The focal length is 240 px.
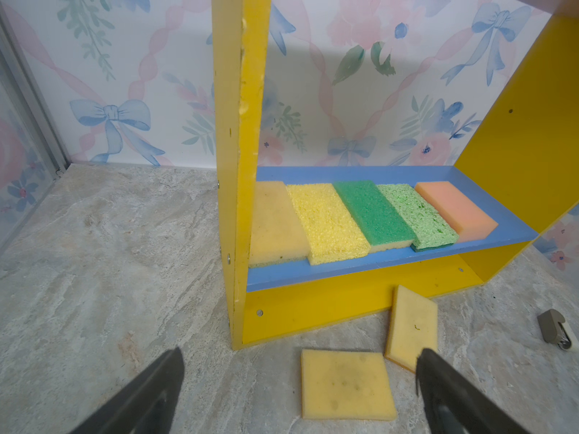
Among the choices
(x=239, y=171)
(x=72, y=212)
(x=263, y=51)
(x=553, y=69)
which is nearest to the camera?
(x=263, y=51)

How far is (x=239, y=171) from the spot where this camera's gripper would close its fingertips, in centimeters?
10.6

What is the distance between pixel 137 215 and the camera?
469 millimetres

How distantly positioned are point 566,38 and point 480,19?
0.828 ft

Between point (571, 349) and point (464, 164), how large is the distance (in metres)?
0.354

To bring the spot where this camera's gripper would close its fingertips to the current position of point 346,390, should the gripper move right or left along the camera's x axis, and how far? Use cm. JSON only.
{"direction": "right", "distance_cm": 6.9}

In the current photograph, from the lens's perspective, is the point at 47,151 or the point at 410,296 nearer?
the point at 410,296

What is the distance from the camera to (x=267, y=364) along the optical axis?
1.055 feet

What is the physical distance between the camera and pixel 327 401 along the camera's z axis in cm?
28.4

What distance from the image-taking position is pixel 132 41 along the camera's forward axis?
46.7 cm

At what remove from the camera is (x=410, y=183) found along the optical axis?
16.57 inches

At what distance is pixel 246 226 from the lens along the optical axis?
0.186 m

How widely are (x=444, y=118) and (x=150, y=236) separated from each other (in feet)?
2.564

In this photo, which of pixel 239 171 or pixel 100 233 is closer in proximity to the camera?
pixel 239 171

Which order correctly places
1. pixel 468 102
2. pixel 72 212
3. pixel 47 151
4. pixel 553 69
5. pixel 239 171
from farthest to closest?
pixel 468 102, pixel 47 151, pixel 72 212, pixel 553 69, pixel 239 171

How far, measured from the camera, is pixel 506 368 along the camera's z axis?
14.45 inches

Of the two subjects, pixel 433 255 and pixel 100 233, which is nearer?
pixel 433 255

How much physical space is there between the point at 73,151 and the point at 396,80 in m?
0.764

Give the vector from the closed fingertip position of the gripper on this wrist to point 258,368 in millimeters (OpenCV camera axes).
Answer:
(-43, 133, 224)

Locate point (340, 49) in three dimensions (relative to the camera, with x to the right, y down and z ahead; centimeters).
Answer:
(11.3, -34.0, 53.2)

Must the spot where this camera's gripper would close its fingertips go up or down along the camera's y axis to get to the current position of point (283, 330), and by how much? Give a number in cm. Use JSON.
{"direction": "down", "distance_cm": 9.9}

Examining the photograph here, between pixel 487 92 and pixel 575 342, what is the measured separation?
581 millimetres

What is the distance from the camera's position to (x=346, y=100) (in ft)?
1.970

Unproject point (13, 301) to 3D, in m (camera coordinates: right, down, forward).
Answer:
(-0.361, 0.104, 0.331)

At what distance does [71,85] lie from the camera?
49.3 cm

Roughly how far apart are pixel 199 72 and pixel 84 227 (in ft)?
1.141

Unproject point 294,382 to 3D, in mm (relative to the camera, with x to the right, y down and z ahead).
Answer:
(7, 201, 312)
